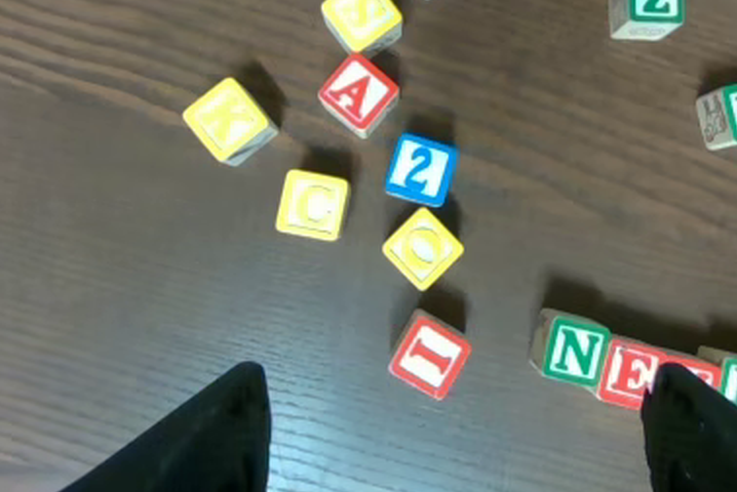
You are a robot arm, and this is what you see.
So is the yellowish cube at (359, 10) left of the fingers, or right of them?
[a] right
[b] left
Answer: b
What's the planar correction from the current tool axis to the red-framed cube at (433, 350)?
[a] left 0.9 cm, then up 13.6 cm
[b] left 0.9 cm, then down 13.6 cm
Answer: b
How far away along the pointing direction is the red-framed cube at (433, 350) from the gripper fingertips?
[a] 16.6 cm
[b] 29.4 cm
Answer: a
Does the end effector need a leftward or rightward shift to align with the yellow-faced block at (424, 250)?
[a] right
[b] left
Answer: b
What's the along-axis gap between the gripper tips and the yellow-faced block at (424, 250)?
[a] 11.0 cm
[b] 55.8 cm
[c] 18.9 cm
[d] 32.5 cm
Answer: c
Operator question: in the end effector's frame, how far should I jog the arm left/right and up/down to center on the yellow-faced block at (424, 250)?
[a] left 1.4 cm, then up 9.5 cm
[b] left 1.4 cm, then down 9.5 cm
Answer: b
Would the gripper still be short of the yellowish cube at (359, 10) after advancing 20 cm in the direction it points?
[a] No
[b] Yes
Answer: b
